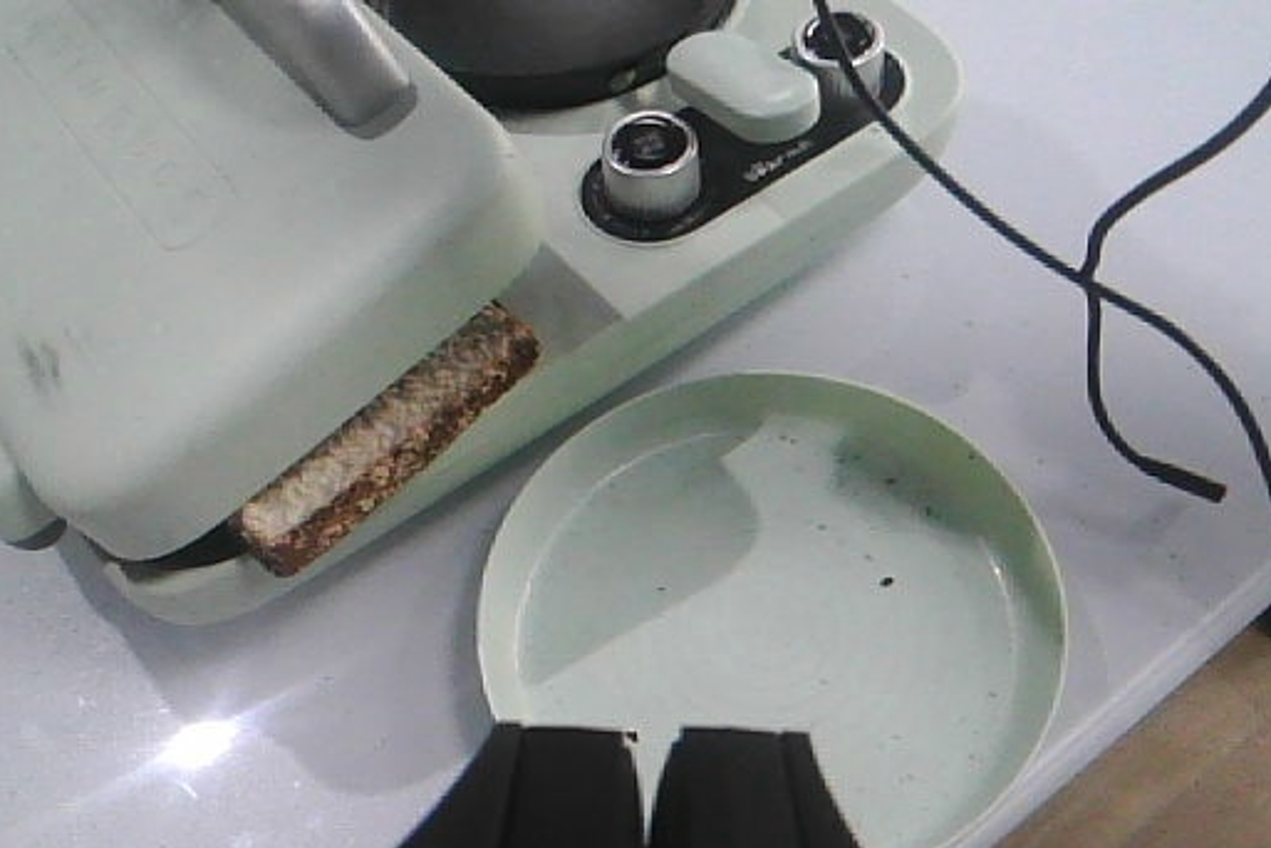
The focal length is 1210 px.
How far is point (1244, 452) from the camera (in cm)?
42.5
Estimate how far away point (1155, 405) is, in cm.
43.8
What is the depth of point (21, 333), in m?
0.35
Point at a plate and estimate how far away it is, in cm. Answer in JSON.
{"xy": [769, 551], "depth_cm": 41.1}
